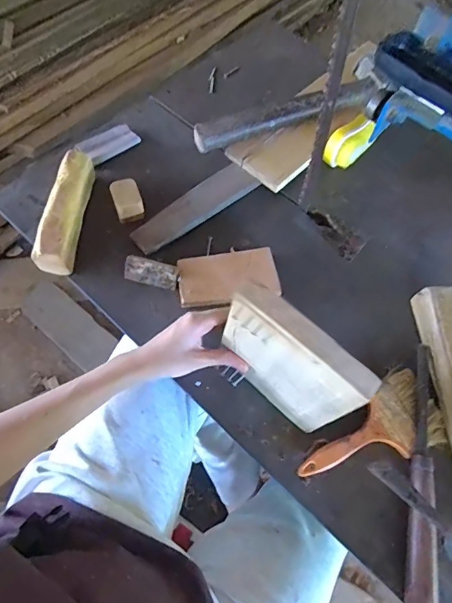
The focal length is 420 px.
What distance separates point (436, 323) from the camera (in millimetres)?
521

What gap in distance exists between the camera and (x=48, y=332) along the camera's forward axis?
1308 millimetres

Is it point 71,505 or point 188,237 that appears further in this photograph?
point 188,237

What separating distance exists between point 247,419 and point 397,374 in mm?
199

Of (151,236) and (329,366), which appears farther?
(151,236)

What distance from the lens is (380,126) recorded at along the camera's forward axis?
1.390 feet

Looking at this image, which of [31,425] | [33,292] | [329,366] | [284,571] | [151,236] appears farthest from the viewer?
[33,292]

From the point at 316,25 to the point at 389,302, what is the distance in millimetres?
1941

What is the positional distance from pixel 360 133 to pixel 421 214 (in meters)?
0.159

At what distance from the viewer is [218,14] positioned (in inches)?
61.59

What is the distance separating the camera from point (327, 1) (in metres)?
1.936

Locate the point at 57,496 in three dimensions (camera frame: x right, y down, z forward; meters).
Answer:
(-0.184, 0.213, 0.455)

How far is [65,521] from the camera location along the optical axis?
1.384ft

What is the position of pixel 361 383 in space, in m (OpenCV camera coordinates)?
(0.113, 0.068, 0.346)

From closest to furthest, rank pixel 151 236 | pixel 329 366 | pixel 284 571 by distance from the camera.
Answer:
pixel 329 366
pixel 284 571
pixel 151 236

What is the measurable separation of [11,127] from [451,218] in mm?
1272

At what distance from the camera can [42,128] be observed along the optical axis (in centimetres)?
133.4

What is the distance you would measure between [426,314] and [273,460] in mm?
270

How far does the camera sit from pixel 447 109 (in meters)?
0.386

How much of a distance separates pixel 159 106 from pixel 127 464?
0.564 metres

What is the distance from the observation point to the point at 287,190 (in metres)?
0.645

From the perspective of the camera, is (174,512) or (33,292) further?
(33,292)

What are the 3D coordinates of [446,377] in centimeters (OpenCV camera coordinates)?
(26.5, 9.2, 50.1)
